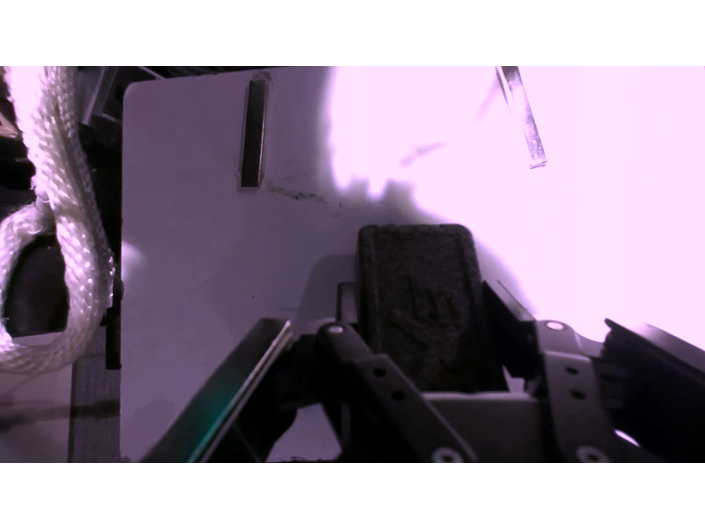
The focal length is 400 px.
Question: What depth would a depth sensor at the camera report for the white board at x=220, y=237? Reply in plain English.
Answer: Estimated at 209 millimeters.

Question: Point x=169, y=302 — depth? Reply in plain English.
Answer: 205 millimeters or so.

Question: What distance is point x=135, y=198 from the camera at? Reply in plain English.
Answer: 216 millimeters from the camera.

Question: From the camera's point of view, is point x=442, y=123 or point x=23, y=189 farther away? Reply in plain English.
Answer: Point x=23, y=189 lies farther out.

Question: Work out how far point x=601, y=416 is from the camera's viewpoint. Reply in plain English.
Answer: It's about 81 millimeters away.

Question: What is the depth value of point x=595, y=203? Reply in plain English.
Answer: 197 millimeters or so.

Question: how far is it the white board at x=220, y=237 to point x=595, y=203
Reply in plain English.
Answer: ~188 millimeters

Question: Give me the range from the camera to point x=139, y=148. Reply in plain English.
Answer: 219 millimeters from the camera.

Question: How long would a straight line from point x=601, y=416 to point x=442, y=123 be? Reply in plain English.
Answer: About 165 millimeters.

